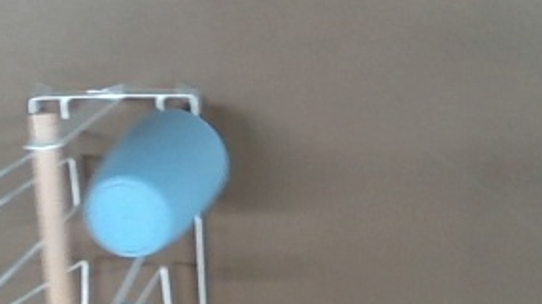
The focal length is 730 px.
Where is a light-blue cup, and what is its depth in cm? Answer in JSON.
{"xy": [159, 178], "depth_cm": 43.8}
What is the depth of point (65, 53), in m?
0.58
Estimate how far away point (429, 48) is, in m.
0.54
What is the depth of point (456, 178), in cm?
56.4
